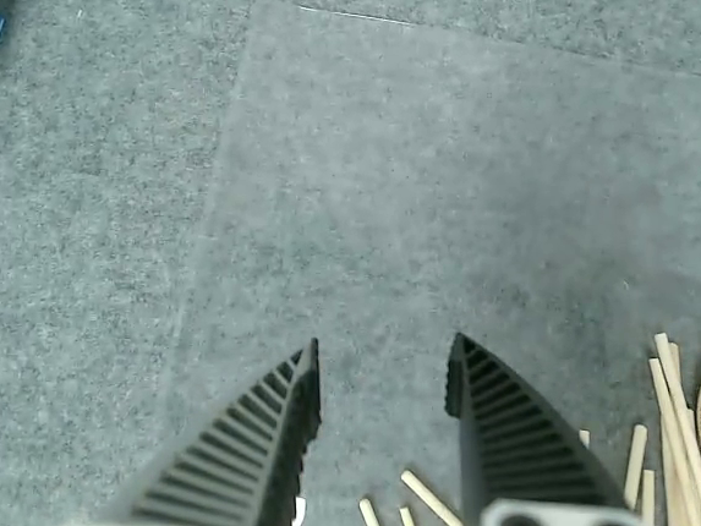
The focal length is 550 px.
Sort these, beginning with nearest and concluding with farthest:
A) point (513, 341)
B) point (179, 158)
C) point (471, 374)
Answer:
point (471, 374) → point (513, 341) → point (179, 158)

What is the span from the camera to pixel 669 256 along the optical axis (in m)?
0.293

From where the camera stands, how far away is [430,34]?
316 millimetres

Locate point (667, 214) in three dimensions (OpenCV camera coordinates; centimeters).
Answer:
(17.1, -2.6, 29.6)

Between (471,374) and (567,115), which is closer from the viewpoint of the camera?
(471,374)

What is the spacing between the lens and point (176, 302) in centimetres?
30.2

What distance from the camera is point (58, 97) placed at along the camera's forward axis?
32.1 cm

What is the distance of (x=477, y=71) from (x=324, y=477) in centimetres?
23.6

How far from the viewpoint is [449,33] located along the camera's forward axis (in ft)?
1.036

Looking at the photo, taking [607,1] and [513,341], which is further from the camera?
[607,1]

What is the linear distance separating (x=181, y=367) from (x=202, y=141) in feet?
0.412

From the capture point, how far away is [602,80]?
308 millimetres

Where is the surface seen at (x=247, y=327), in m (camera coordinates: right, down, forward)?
(-0.055, 0.035, 0.298)

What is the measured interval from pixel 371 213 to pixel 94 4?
8.06 inches

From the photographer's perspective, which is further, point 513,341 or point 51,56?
point 51,56

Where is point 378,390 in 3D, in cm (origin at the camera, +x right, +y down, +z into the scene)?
(1.5, 6.7, 29.0)

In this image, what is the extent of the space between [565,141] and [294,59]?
0.159 meters

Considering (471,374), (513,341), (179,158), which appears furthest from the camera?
(179,158)

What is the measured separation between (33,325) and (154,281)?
0.069 metres

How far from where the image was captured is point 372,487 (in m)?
0.284

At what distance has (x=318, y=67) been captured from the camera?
0.316m

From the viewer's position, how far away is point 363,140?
30.9cm

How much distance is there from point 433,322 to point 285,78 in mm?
160
